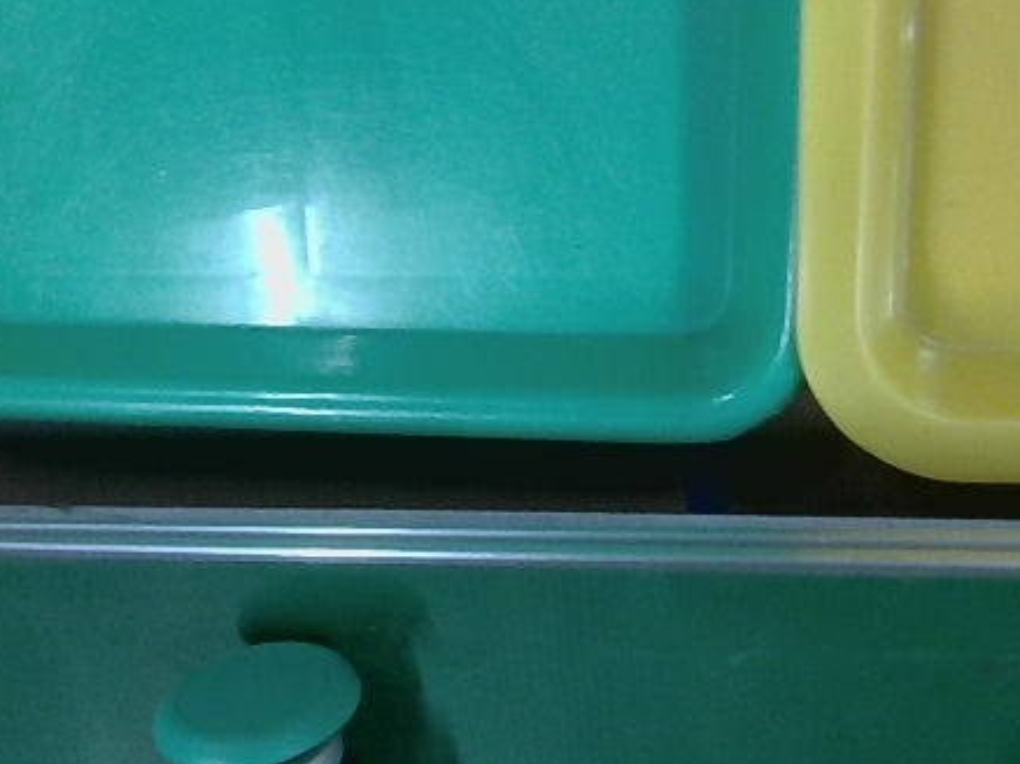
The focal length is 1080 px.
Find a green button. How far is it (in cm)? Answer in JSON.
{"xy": [273, 702], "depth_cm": 21.8}
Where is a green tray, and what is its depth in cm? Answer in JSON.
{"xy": [371, 166], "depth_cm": 26.3}
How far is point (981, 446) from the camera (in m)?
0.226
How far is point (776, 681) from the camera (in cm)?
20.6
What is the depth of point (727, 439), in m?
0.245
